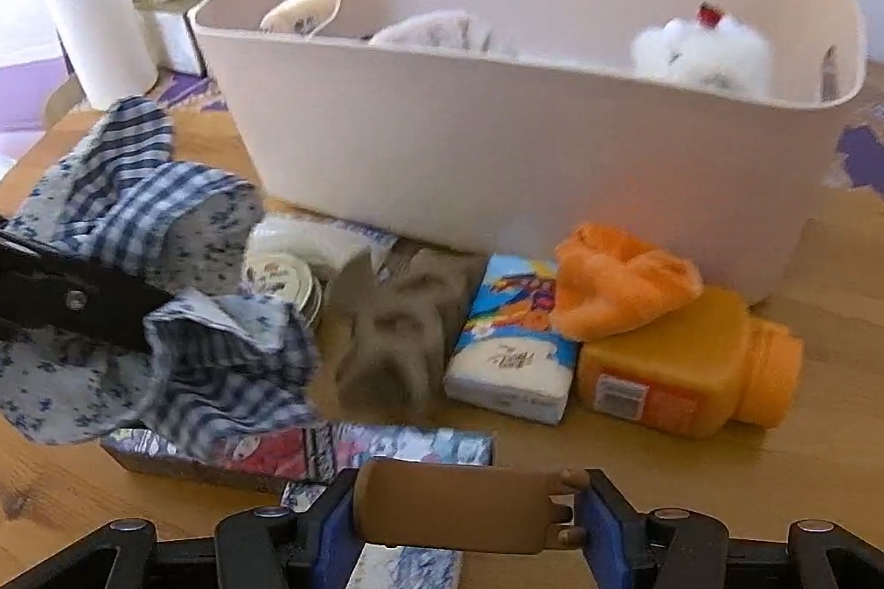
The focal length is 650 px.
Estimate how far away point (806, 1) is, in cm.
28.4
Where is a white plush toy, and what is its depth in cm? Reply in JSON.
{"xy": [719, 54], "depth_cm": 21.8}
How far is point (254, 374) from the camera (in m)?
0.184
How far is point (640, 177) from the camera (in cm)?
21.7
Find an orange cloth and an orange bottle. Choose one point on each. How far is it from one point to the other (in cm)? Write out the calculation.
Orange cloth: pixel (616, 283), depth ≈ 21.4 cm
Orange bottle: pixel (708, 362), depth ≈ 21.3 cm
Offset in the image plane ≈ 4.2 cm
Depth offset = 21.4 - 21.3 = 0.1 cm
Straight-line distance = √(offset in the image plane² + depth offset²) = √(4.2² + 0.1²) = 4.2 cm
